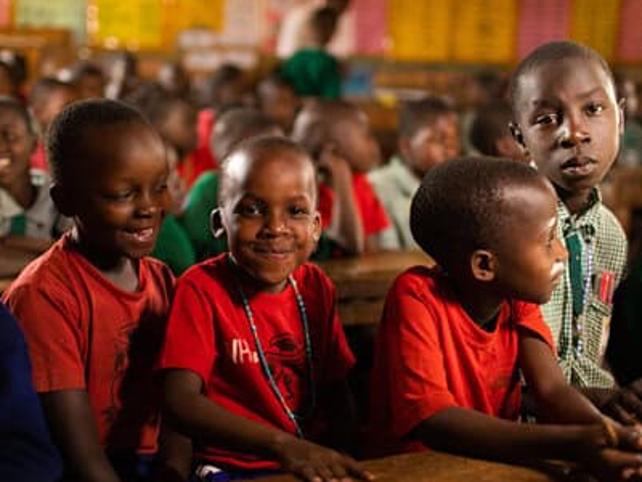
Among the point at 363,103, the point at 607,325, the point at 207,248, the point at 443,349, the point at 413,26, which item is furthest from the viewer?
the point at 413,26

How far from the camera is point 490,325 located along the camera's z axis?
66.4 inches

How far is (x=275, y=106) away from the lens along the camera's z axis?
18.3ft

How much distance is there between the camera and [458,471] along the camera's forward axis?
1328 mm

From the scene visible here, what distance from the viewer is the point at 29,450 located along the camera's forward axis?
1218 mm

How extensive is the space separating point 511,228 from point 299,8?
679 cm

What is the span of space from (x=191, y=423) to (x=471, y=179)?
2.27 feet

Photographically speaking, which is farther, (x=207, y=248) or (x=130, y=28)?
(x=130, y=28)

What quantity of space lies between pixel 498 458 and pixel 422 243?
479 millimetres

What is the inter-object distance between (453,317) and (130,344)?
0.65 meters

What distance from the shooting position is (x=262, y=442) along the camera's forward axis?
1431 millimetres

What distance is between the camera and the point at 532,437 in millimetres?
1371

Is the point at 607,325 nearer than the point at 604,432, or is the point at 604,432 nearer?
the point at 604,432

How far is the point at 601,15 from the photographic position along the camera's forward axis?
9520mm

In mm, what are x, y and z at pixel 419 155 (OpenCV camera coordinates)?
(437, -382, 3770)

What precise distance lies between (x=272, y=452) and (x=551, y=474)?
0.44 metres

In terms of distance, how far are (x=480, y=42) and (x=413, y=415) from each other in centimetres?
873

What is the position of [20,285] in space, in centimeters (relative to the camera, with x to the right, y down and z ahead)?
(-58, 9, 162)

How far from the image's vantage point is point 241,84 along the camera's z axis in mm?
7288

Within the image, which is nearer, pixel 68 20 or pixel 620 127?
pixel 620 127

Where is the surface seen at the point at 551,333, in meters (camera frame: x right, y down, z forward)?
(0.50, 0.20, 1.85)

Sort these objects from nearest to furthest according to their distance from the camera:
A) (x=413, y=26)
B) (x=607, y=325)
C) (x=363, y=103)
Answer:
(x=607, y=325)
(x=363, y=103)
(x=413, y=26)

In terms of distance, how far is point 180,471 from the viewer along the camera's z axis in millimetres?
1680
